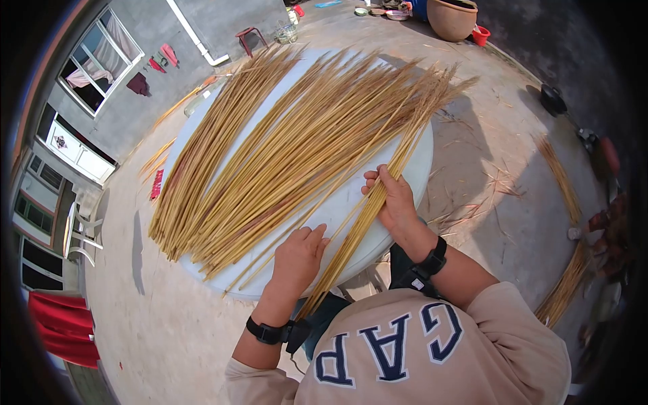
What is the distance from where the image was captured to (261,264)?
0.396m

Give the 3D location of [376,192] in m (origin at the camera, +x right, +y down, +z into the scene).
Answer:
(0.093, -0.014, 0.371)

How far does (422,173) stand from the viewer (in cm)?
40.4

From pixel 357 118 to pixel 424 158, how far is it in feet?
0.591

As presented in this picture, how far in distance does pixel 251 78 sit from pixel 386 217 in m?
0.643

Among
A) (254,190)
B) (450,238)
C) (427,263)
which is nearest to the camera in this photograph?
(427,263)

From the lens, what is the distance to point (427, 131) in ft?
1.422

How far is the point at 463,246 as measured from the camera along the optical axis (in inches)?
34.79

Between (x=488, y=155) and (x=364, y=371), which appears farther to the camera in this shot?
(x=488, y=155)

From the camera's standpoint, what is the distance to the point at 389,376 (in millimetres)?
172

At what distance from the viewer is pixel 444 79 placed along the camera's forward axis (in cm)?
38.4

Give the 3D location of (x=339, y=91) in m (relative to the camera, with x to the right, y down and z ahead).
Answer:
(0.037, -0.296, 0.512)

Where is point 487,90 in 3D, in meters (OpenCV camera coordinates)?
(1.576, -1.066, 1.340)

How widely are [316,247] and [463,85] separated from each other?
0.637m

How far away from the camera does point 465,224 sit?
0.967m

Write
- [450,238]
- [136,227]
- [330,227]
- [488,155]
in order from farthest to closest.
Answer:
[136,227] > [488,155] > [450,238] > [330,227]

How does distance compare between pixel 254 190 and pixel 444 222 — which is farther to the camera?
pixel 444 222

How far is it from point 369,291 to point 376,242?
71.1 centimetres

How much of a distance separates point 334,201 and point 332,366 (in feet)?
0.991

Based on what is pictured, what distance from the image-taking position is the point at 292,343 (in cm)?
28.8

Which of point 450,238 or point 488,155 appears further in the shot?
point 488,155

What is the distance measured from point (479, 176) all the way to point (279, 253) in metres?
1.305

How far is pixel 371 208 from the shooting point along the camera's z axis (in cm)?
36.4
